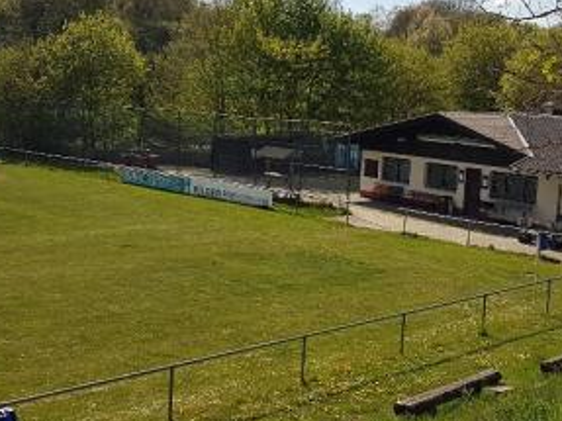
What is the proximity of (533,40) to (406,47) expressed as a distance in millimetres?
62309

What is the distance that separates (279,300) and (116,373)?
24.1 feet

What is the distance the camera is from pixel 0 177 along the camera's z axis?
156 ft

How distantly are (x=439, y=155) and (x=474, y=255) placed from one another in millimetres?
11475

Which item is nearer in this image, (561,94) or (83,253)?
(561,94)

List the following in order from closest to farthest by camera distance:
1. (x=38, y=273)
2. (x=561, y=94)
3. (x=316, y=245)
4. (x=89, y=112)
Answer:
(x=561, y=94) → (x=38, y=273) → (x=316, y=245) → (x=89, y=112)

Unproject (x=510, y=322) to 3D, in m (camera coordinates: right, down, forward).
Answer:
(5.53, 2.69, 21.29)

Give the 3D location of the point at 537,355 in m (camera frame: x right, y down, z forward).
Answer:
(5.21, 2.94, 17.94)

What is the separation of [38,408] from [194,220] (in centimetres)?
2234

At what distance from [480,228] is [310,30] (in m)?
26.7

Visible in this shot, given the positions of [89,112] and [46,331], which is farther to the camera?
[89,112]

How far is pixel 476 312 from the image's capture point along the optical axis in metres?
22.5

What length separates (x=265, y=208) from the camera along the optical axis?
42.0 metres

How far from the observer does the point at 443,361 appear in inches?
701

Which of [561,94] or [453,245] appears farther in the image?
[453,245]

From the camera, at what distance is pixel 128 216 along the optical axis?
3698 centimetres

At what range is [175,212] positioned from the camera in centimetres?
3901

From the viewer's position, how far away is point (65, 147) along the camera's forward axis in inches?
2299

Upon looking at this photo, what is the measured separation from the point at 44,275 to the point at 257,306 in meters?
6.74

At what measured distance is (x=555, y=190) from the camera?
37879 millimetres

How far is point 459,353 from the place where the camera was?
18345mm

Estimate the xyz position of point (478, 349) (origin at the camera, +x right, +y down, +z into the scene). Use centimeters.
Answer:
(418, 293, 1866)

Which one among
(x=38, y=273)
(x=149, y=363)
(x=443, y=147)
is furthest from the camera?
(x=443, y=147)
